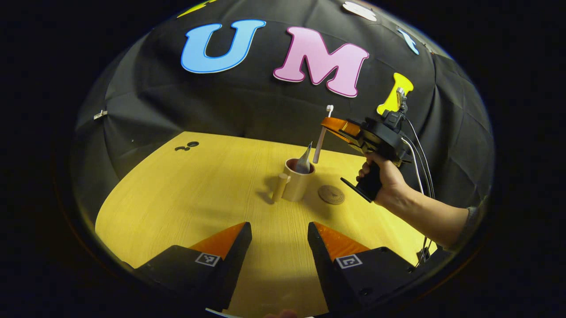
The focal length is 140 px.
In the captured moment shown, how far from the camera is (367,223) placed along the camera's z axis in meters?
0.322

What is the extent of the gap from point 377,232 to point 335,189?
21.7 cm

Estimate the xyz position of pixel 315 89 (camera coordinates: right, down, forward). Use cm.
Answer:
(12.8, -32.3, 47.6)

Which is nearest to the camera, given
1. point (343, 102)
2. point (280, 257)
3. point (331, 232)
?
point (331, 232)

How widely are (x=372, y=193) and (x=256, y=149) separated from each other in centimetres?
47.6

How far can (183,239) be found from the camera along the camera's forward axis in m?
0.194

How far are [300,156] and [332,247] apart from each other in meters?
0.530

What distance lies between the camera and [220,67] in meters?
0.372

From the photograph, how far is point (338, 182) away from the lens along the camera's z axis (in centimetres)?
48.4

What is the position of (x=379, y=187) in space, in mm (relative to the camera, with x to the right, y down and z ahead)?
(173, 50, 205)

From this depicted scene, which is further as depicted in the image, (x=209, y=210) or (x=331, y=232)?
(x=209, y=210)

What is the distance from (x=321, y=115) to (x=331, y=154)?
0.235 m

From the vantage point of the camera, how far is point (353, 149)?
0.708 m

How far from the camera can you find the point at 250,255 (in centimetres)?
21.0

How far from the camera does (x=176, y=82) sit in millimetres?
379

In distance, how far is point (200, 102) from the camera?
48.3 cm

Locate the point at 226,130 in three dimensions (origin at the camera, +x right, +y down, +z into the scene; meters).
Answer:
(-0.262, -0.171, 0.613)

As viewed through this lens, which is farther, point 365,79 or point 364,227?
point 365,79

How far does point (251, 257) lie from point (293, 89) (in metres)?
0.596

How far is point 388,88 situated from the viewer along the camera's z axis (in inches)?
17.17

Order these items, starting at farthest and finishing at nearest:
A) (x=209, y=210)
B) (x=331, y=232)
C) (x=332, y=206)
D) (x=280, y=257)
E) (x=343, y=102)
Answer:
(x=343, y=102)
(x=332, y=206)
(x=209, y=210)
(x=280, y=257)
(x=331, y=232)

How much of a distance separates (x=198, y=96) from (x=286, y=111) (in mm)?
391
